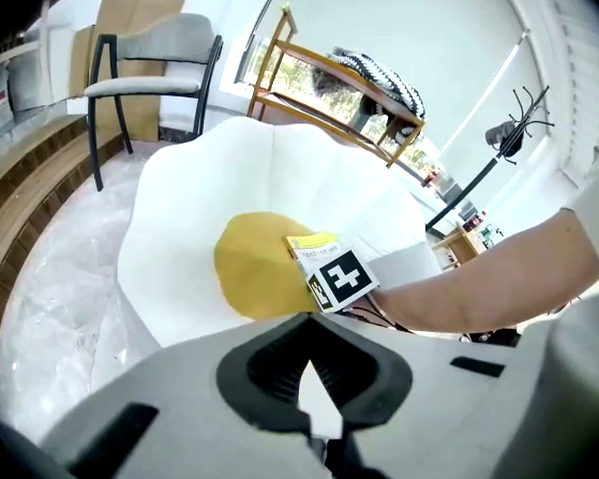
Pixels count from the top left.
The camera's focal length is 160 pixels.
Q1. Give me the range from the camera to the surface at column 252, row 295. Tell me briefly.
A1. Roughly 0.308 meters from the viewpoint.

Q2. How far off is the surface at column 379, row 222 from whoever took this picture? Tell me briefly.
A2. It's 0.527 meters away.

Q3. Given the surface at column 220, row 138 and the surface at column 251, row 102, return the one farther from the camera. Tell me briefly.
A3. That would be the surface at column 251, row 102.

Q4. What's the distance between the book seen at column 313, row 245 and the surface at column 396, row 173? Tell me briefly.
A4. About 1.081 meters apart.

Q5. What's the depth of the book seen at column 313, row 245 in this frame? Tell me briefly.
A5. The camera is 0.500 meters from the book seen at column 313, row 245.

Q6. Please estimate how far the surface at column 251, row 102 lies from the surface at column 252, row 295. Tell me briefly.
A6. It comes to 0.677 meters.

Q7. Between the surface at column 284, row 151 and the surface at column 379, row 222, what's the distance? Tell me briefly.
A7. They're about 0.397 meters apart.

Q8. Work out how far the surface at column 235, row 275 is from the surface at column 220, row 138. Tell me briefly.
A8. Around 0.350 meters, point to point.

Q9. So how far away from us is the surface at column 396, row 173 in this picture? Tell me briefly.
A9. Somewhere near 1.102 meters.

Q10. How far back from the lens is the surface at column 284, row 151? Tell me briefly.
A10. It's 0.477 meters away.

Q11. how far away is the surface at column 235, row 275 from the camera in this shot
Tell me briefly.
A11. 0.317 meters from the camera.

